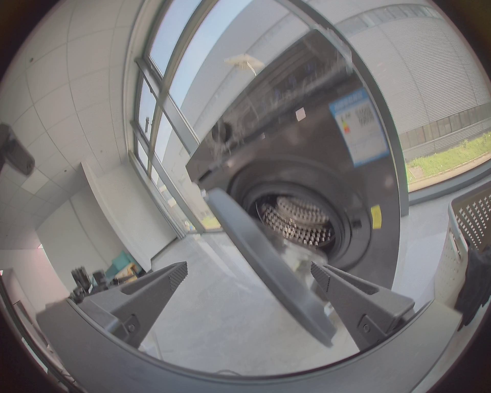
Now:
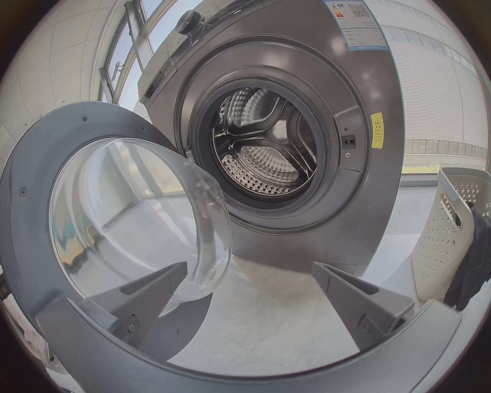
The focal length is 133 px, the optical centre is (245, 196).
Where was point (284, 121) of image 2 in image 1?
hidden
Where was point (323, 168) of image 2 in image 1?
[340, 240]
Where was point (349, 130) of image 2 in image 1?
[356, 216]
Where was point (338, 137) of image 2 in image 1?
[348, 222]
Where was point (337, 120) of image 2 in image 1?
[346, 212]
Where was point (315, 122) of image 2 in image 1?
[331, 214]
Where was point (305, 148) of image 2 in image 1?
hidden
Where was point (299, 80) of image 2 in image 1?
[318, 189]
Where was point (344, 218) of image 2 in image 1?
[360, 267]
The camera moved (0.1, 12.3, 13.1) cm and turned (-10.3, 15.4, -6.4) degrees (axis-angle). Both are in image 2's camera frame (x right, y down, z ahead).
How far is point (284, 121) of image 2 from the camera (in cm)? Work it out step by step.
Match in image 1: hidden, so can't triangulate
Estimated depth ≈ 44.0 cm
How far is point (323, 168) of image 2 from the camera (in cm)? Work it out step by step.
Match in image 1: (340, 240)
Lens distortion: too large to triangulate
Estimated depth ≈ 21.7 cm
